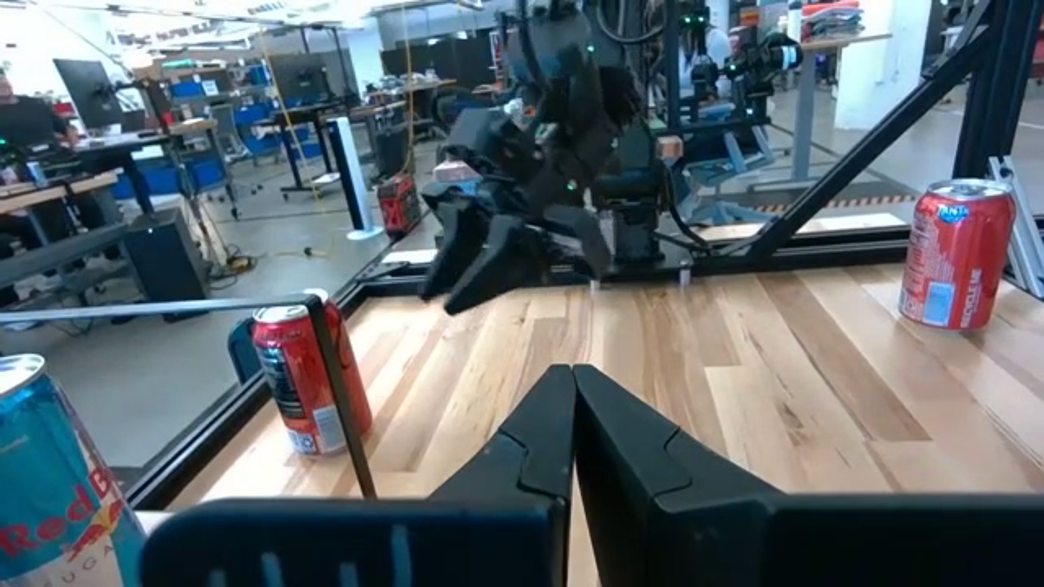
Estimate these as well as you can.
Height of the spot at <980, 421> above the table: 0.0 cm
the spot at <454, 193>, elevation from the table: 17.6 cm
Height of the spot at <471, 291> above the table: 12.2 cm
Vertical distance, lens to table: 26.6 cm
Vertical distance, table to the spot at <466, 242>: 14.2 cm
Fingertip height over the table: 20.3 cm
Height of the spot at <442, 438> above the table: 0.0 cm
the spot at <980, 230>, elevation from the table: 9.7 cm
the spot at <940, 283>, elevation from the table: 5.1 cm
